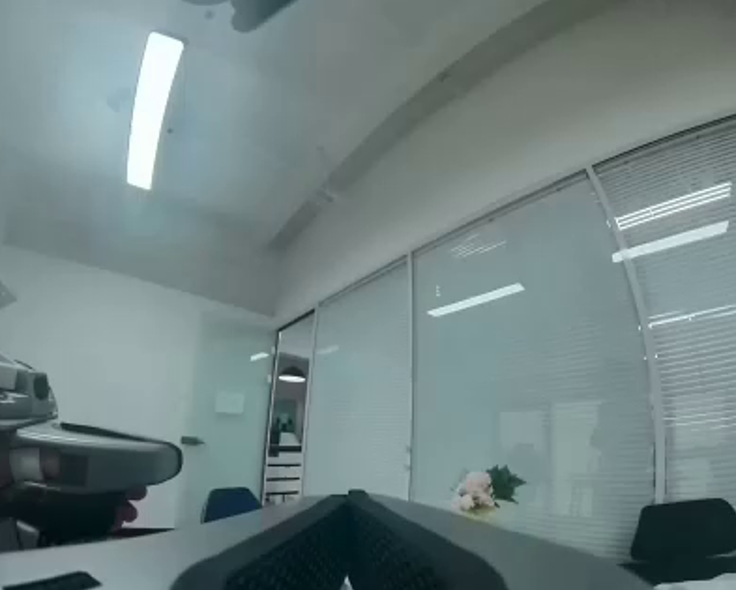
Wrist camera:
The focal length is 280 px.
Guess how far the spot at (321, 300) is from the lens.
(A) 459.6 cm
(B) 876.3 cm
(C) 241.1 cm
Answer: C
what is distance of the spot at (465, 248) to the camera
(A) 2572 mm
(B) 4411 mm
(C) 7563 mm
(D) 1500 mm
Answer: D
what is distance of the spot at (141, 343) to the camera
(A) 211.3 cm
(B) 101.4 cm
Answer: A
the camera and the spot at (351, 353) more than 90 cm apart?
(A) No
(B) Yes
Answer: B
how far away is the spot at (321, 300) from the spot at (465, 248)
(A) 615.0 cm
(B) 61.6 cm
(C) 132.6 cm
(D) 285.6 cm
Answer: C
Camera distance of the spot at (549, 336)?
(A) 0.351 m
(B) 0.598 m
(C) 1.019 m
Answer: C
